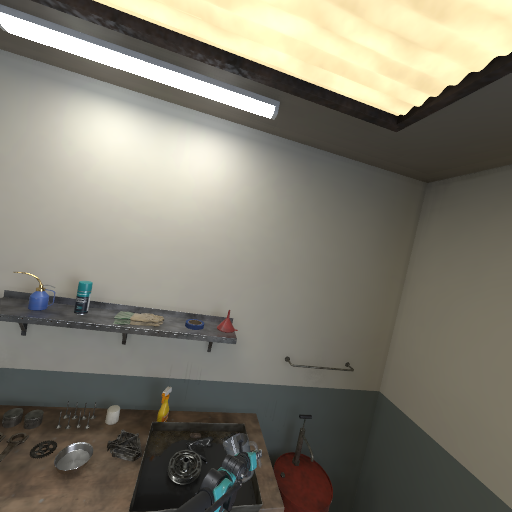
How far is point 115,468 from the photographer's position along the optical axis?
46.03 inches

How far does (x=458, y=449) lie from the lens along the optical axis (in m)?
1.371

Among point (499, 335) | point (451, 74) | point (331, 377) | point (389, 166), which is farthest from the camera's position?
point (331, 377)

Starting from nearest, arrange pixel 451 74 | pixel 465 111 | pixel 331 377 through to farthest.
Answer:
pixel 451 74
pixel 465 111
pixel 331 377

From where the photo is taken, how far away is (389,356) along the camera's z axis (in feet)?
6.345

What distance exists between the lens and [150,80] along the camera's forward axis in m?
1.263

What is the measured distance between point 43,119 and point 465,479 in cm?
301.2

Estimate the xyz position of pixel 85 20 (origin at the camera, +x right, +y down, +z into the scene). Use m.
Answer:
(-0.668, -0.923, 0.950)

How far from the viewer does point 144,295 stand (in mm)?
1512

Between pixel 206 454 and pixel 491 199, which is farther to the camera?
pixel 491 199

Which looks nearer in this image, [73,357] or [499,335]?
[499,335]

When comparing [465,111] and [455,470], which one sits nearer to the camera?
[465,111]

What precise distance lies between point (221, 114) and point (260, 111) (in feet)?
1.168

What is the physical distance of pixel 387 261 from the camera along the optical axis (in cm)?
187.2

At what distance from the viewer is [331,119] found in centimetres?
128.8

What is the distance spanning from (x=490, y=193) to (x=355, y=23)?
1.350 m

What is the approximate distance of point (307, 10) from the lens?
72.1 centimetres

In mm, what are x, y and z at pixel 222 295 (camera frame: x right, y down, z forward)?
(-224, 264, 1618)

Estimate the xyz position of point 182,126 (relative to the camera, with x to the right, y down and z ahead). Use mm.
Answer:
(-446, -786, 1471)

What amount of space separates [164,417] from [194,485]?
0.419 m

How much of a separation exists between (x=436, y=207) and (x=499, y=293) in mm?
721

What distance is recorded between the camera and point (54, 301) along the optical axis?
1403 mm

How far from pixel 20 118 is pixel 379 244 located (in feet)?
7.730
